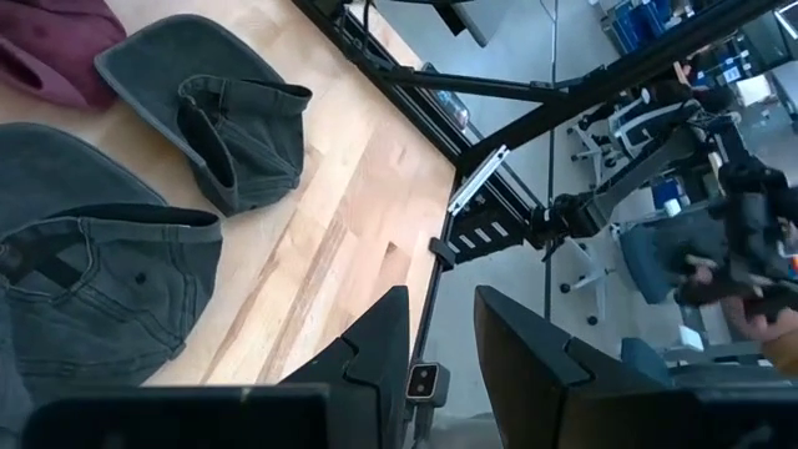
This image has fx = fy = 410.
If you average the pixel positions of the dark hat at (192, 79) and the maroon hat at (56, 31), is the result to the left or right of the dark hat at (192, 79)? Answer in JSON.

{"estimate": "left"}

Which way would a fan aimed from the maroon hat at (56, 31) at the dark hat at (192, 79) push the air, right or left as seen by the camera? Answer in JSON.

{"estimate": "right"}

